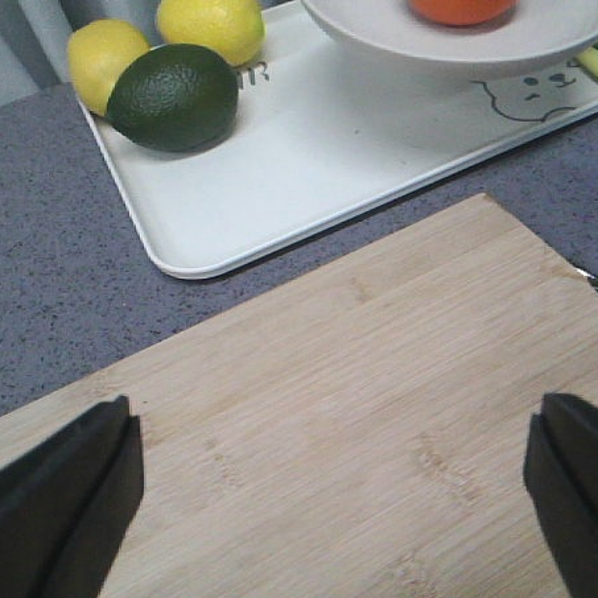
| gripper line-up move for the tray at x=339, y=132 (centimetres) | 1 right, 2 up |
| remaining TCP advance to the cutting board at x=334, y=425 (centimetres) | 14 |
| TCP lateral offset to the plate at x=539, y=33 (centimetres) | 13 right |
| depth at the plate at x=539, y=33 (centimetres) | 39 |
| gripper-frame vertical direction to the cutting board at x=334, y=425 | down |
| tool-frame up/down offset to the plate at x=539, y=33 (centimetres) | 8 up |
